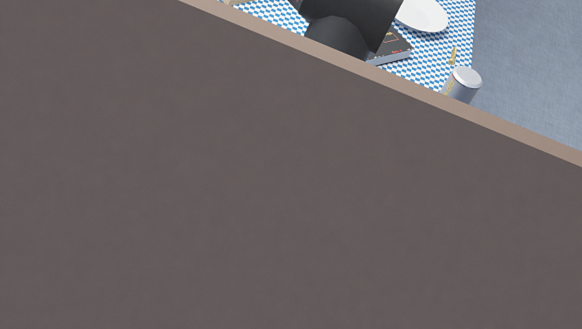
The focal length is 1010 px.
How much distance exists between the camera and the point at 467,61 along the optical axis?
1.911 meters

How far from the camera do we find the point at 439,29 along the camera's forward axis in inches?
75.48

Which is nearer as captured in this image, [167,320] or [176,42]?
[176,42]

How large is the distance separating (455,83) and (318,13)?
16.17 inches

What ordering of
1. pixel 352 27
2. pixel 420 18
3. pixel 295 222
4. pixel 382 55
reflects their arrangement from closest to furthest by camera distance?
1. pixel 295 222
2. pixel 352 27
3. pixel 382 55
4. pixel 420 18

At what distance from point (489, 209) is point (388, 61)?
1.010m

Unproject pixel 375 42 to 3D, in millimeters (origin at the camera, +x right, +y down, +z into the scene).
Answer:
(107, -155, 1276)

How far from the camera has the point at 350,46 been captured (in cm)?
127.1

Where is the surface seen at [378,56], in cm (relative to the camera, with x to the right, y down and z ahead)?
(15.4, -19.0, 177.1)

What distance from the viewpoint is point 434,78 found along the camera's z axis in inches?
72.01

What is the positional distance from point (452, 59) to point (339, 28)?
65.3 cm

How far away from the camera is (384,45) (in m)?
1.803

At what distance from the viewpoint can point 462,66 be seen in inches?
64.32

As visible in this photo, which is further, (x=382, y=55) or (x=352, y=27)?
(x=382, y=55)

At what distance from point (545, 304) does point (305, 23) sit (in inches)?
40.08

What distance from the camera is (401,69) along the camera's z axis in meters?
1.812

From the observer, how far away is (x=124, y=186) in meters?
0.880

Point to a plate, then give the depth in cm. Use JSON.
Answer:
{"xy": [422, 16], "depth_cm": 196.2}
